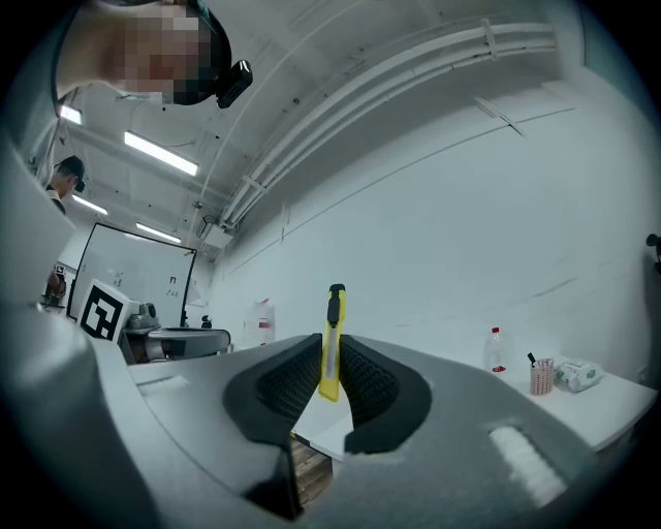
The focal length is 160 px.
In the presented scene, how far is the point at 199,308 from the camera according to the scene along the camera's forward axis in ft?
11.634

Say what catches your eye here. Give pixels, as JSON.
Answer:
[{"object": "yellow utility knife", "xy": [331, 341]}]

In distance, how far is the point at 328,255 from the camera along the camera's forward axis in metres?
1.237

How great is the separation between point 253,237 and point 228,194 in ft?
3.783

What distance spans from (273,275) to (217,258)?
3564 millimetres

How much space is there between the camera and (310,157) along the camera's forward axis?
1992 millimetres

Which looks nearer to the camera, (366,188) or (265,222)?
(366,188)

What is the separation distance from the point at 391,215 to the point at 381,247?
230 millimetres

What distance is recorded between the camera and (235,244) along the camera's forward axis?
3050 mm

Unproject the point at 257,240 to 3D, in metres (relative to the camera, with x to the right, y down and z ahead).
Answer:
(-1.141, -0.317, 2.272)

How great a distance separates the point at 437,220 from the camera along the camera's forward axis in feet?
2.543

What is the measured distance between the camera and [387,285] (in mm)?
874

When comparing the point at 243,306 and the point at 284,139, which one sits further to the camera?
the point at 243,306

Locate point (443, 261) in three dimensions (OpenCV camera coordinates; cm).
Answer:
(58.1, 0.6, 70.9)

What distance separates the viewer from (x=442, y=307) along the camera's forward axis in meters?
0.657

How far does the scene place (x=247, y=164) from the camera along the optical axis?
2.162 metres

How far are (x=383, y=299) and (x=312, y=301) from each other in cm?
58.1

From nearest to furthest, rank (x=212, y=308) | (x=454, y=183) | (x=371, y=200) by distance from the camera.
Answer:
(x=454, y=183) < (x=371, y=200) < (x=212, y=308)
